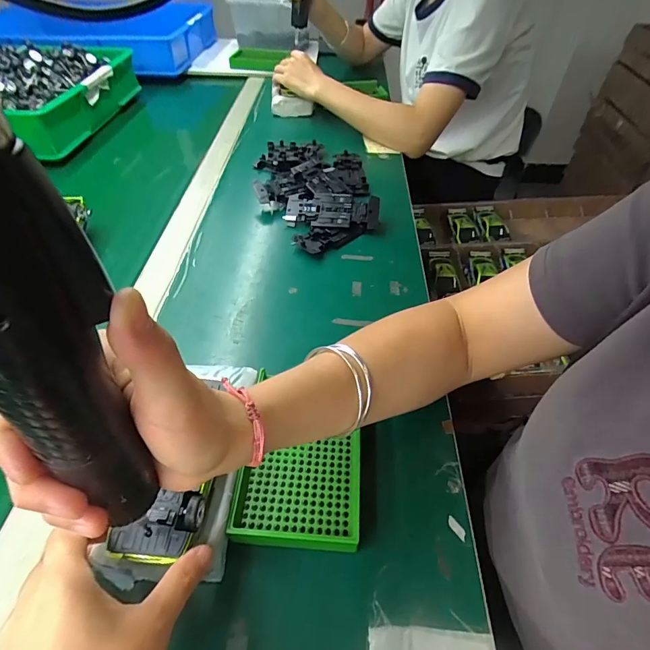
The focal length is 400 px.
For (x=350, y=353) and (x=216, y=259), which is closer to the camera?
(x=350, y=353)

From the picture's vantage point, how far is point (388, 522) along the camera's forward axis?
0.299m

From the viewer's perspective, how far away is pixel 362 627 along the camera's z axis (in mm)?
255

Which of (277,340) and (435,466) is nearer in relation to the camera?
(435,466)

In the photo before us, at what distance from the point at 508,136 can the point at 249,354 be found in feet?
2.528

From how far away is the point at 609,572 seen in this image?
0.601 feet

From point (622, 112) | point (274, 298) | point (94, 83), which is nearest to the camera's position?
point (274, 298)

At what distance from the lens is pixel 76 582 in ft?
0.637

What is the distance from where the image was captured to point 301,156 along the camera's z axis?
66.1 centimetres

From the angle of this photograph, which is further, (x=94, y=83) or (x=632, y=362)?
(x=94, y=83)

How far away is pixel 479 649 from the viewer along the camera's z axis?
248mm

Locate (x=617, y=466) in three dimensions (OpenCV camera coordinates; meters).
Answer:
(0.145, 0.070, 0.198)

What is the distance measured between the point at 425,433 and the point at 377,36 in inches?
40.37

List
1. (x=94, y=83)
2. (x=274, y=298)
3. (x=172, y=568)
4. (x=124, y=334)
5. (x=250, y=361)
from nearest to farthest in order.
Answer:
(x=124, y=334) → (x=172, y=568) → (x=250, y=361) → (x=274, y=298) → (x=94, y=83)

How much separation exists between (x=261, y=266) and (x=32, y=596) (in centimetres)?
36.5

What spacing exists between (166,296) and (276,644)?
0.348 metres

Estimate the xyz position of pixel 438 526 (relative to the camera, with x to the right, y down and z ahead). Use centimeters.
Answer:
(8.5, 15.1, 29.8)

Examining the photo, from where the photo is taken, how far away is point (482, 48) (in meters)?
0.629

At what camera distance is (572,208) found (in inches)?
34.59

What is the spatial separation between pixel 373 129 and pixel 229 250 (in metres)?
0.410

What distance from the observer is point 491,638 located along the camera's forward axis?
9.90 inches

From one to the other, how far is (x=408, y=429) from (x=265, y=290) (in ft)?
0.739

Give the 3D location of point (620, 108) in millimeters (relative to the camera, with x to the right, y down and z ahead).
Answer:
(866, -633, 1171)
